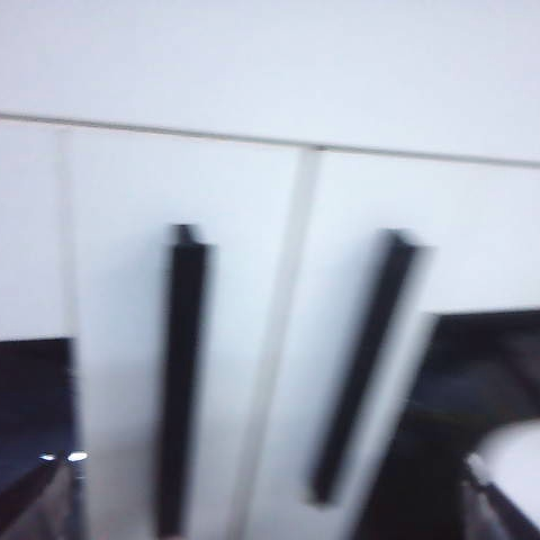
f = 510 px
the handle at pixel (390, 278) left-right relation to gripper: Right.
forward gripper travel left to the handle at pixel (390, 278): 9.9 centimeters.
